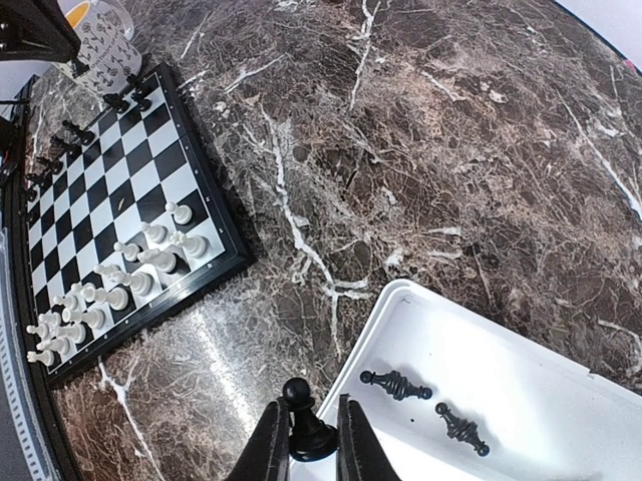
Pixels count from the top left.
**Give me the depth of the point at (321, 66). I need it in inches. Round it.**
12

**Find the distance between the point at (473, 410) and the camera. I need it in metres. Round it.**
0.18

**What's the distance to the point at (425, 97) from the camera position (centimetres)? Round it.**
26

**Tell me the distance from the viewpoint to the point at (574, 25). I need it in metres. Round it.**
0.24

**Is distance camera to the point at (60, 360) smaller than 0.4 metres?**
Yes

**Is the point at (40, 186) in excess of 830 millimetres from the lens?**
No

